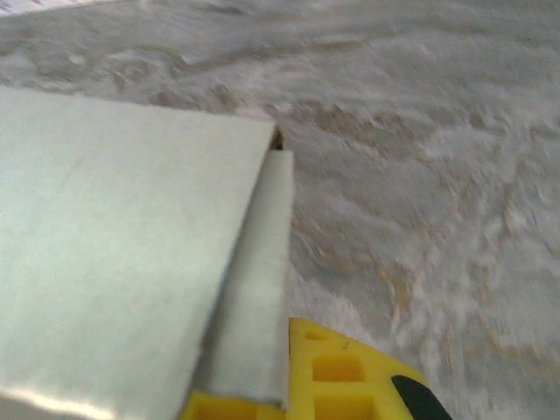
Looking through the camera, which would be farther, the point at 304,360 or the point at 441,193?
the point at 441,193

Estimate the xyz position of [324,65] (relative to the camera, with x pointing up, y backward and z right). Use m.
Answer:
(0.138, -0.323, 0.041)

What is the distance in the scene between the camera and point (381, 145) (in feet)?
0.901

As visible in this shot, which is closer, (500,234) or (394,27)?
(500,234)

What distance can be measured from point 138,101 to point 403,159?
0.904ft

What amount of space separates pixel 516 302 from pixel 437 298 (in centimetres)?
4.5

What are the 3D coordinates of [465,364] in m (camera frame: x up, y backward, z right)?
(-0.092, -0.202, 0.110)

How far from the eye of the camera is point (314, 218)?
262 millimetres

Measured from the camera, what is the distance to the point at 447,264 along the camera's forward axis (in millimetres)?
227

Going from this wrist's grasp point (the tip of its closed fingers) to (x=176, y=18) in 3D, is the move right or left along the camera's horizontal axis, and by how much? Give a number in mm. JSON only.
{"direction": "left", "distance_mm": 127}

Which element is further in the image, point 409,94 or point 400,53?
point 400,53

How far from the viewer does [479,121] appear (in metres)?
0.265

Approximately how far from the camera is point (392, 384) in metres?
0.060

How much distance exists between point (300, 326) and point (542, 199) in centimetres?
22.8

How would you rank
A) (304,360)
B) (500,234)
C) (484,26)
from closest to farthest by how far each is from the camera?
(304,360)
(500,234)
(484,26)

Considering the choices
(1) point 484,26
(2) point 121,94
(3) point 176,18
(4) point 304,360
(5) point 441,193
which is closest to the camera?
(4) point 304,360

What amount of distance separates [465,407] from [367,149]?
18.6cm

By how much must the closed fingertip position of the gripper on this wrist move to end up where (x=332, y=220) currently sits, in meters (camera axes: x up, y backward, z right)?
(0.028, -0.165, 0.038)

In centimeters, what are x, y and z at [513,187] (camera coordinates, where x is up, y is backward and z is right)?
(1.6, -23.8, 16.3)

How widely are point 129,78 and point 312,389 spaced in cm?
40.6

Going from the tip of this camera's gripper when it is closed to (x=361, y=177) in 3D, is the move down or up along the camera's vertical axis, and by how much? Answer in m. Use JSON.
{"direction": "up", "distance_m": 0.061}

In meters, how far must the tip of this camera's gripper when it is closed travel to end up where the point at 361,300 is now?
0.149

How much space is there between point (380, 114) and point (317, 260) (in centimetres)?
13.7

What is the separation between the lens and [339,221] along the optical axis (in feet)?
0.841

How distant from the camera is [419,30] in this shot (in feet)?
1.036

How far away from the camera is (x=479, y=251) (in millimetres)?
226

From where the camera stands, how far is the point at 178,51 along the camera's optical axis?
0.380m
